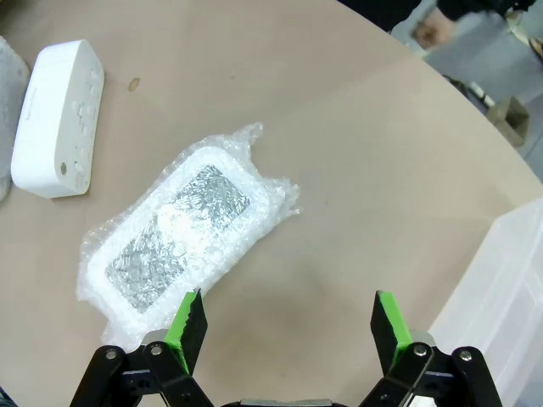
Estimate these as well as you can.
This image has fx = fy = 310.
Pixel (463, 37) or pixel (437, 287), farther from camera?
pixel (463, 37)

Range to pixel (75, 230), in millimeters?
239 millimetres

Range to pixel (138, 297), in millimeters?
187 millimetres

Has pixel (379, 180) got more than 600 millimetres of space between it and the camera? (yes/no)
no

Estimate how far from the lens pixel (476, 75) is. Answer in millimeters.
1413 millimetres

